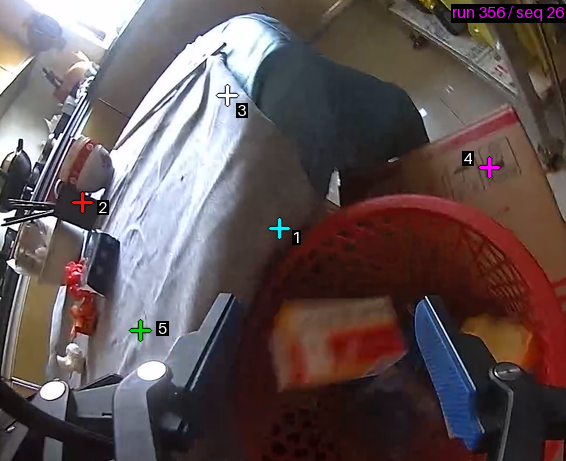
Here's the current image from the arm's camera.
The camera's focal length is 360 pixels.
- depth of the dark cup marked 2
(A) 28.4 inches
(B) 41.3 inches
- (A) 28.4 inches
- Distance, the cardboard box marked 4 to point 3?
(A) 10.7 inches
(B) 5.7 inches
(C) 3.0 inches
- (A) 10.7 inches
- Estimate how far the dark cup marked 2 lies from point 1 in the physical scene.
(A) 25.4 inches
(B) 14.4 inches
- (A) 25.4 inches
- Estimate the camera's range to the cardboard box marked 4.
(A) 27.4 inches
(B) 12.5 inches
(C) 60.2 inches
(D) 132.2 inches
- (B) 12.5 inches
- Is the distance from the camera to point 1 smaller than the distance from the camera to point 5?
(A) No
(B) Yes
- (B) Yes
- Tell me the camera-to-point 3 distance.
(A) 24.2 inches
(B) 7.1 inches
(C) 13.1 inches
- (C) 13.1 inches
